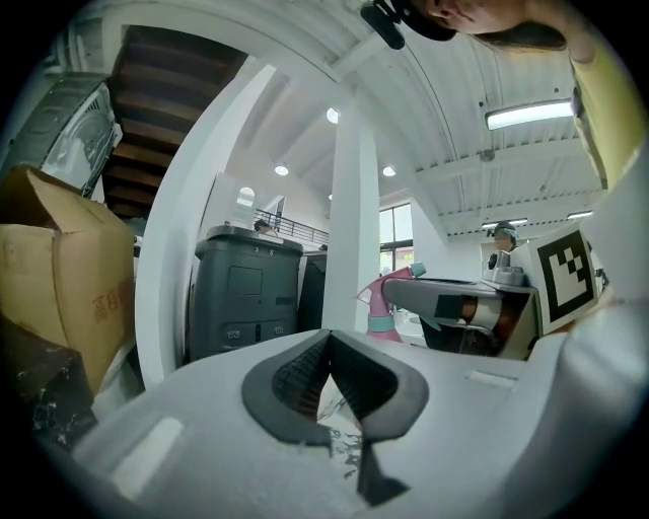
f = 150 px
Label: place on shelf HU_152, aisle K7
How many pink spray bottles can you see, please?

One

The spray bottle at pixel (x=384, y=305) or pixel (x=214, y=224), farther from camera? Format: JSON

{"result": "pixel (x=214, y=224)"}

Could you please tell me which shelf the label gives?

HU_152

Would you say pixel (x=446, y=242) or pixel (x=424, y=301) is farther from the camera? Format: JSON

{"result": "pixel (x=446, y=242)"}

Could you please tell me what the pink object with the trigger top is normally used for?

Spraying liquid

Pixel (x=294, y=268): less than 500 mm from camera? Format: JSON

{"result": false}

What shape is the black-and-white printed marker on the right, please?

The marker is square.

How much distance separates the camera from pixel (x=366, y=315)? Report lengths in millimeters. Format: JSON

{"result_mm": 721}

